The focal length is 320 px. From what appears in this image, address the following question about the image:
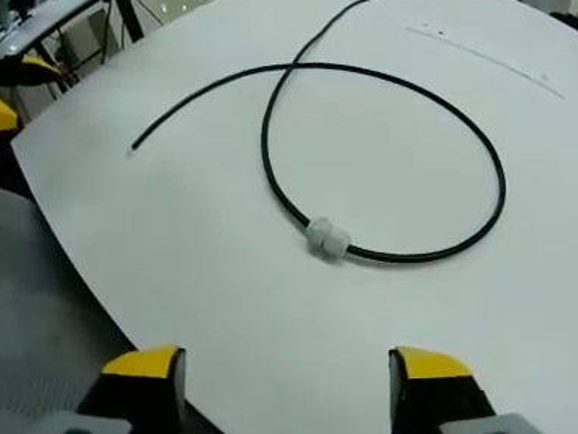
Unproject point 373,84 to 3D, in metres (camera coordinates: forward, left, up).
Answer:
(0.348, -0.101, 0.159)

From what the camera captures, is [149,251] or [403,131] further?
[403,131]

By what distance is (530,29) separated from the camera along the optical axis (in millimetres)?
478

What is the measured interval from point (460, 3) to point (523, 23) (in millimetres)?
173

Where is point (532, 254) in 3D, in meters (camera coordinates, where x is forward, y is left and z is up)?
(0.209, -0.206, -0.033)

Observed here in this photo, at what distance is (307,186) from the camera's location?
10.64 inches

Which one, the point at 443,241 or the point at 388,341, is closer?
the point at 388,341

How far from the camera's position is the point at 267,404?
0.18m

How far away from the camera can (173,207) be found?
0.893ft

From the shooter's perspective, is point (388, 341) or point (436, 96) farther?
point (436, 96)

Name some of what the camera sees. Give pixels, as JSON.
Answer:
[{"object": "cable", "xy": [503, 183]}]

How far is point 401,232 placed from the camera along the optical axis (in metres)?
0.24

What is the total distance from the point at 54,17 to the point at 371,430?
71.3 centimetres

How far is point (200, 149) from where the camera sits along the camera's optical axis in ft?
1.02

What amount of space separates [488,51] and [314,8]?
0.33m

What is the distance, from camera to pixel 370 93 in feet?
1.11

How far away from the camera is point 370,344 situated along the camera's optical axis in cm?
19.3

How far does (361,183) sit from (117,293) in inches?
8.91
